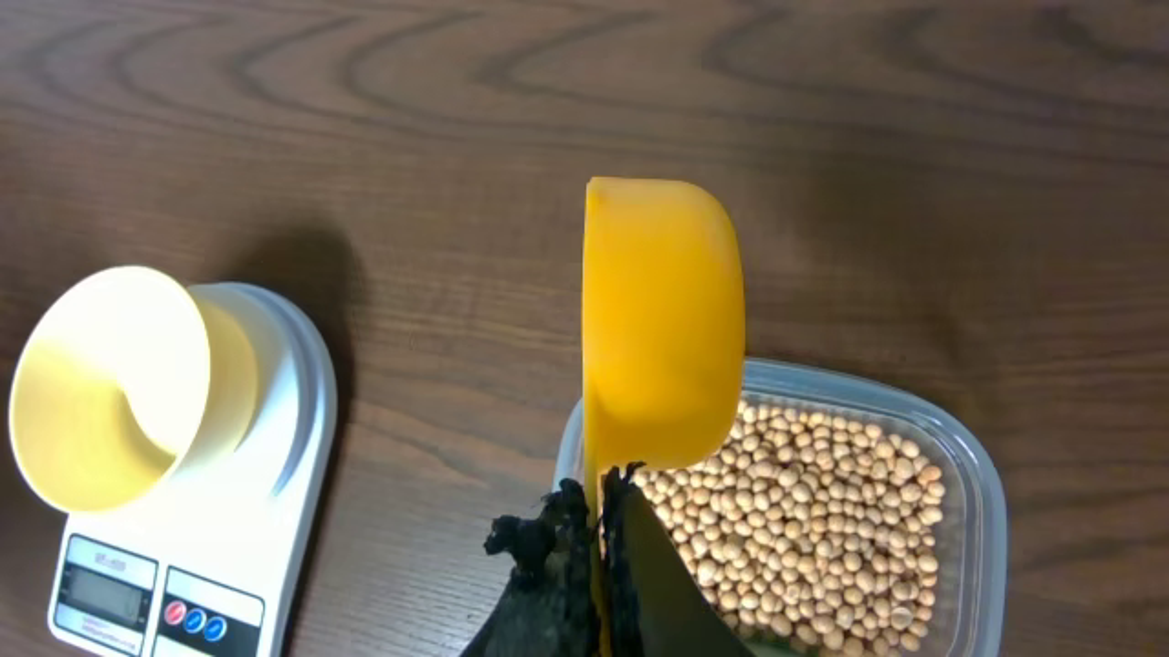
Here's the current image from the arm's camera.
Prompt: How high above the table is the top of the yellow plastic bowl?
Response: The top of the yellow plastic bowl is 3.4 in above the table.

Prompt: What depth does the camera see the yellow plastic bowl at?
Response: From the lens, the yellow plastic bowl is about 12.7 in away.

